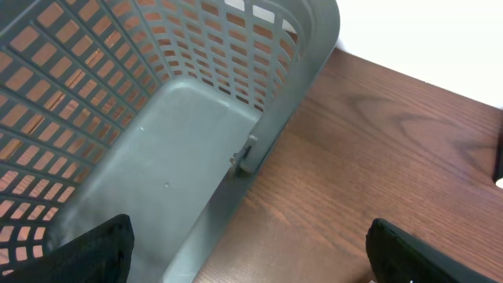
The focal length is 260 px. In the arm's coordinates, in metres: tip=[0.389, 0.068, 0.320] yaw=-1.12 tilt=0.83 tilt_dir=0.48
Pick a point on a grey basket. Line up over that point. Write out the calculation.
Grey basket: at (178, 75)
Spot straight below the gripper: (258, 238)
Gap right in the image ≈ -0.143 m
Gap up in the image ≈ 0.272 m
Image right, in the arm's axes = (cos(yaw), sin(yaw)) = (cos(-1.12), sin(-1.12)) = (0.436, -0.900)
Image up, in the arm's axes = (-sin(yaw), cos(yaw)) = (0.900, 0.436)
Move = gap right × image right + gap up × image up = -0.143 × (0.436, -0.900) + 0.272 × (0.900, 0.436) = (0.182, 0.247) m
New position = tip + move = (0.389, 0.068) + (0.182, 0.247) = (0.571, 0.315) m
Distance to move = √(0.182² + 0.247²) = 0.307 m
Lined up before the move (within 0.02 m)? 0.307 ≥ 0.02, so no
